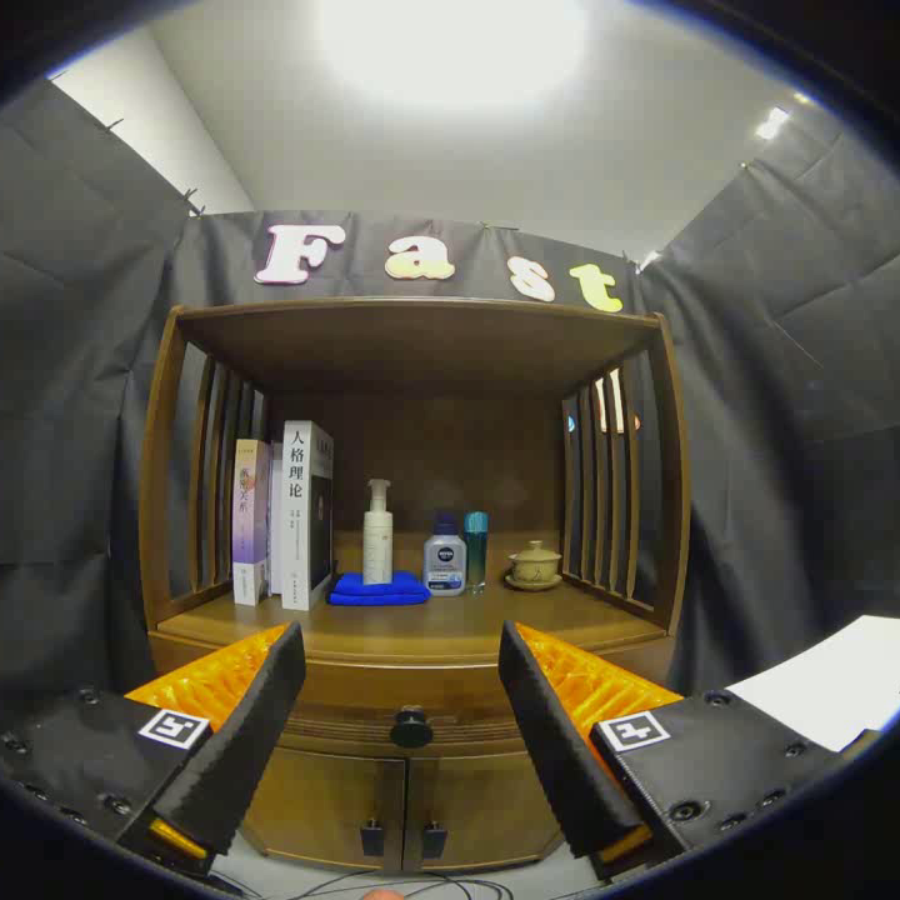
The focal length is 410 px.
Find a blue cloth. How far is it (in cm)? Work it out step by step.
Pixel: (400, 591)
Edge pixels: (331, 590), (423, 586)
Span in the image = √((423 − 331)² + (590 − 586)²) = 92 px
Real span ≈ 12.3 cm
Distance from the camera = focal length × real span ÷ span in the image = 410 × 12.3 ÷ 92 = 54.8 cm
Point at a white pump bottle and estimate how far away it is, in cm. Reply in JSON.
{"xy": [379, 520], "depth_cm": 58.4}
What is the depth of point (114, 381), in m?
0.823
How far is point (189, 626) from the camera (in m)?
0.354
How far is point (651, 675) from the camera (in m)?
0.316
